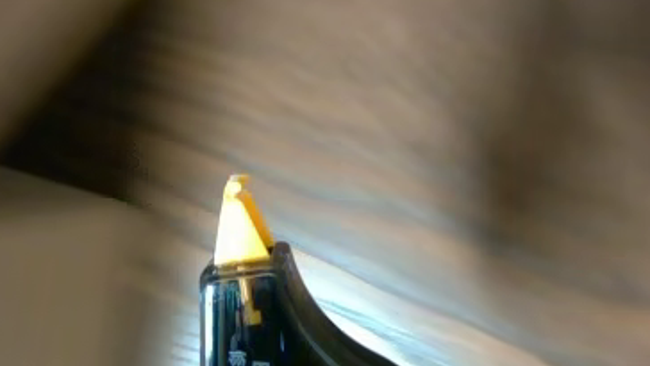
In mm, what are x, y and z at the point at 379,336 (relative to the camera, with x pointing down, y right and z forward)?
(53, 19, 198)

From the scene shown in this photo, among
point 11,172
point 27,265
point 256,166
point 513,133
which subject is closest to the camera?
point 27,265

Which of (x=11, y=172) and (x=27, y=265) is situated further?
(x=11, y=172)

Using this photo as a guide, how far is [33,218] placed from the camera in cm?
17.0

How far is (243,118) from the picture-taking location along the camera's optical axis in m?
0.208

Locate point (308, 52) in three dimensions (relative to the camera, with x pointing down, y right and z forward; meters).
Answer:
(-0.044, -0.006, 0.201)

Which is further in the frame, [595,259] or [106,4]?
[106,4]

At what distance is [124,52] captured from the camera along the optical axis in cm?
21.9

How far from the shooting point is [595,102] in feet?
0.580

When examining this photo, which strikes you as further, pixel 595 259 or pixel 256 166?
pixel 256 166

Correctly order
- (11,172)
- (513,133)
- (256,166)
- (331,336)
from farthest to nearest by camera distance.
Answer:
(11,172), (256,166), (513,133), (331,336)

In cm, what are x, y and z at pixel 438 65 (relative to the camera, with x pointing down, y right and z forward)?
(-3.7, 3.7, 18.9)

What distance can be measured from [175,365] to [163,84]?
105 mm

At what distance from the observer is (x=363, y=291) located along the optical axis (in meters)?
0.198

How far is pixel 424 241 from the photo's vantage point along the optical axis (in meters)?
0.192

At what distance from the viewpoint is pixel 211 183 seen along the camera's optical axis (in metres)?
0.212

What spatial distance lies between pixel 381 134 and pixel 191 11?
0.266 ft

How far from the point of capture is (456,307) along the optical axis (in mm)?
190

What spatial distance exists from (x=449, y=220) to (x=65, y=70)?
15.5 cm

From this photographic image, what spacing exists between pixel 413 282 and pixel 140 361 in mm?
112

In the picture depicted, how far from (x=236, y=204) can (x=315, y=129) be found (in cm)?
11.4

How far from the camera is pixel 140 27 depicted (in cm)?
21.7

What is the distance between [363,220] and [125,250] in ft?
0.304
